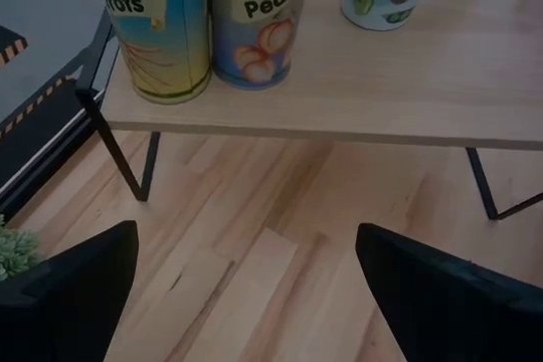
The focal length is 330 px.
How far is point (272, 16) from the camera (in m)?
0.205
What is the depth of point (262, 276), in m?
0.339
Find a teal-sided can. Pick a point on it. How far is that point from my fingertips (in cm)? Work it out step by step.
Where the fingertips would meet: pixel (255, 240), depth ≈ 11.0 cm
Teal-sided can: pixel (253, 23), depth ≈ 21.0 cm
Forward = object depth - fingertip depth = 21.0 - 11.0 = 10.0 cm
Right of the fingertips ≈ 0.8 cm
Down from the fingertips ≈ -12.3 cm
Distance = √(forward² + right² + down²) = √(10.0² + 0.8² + (-12.3)²) = 15.9 cm
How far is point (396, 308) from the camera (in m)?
0.088
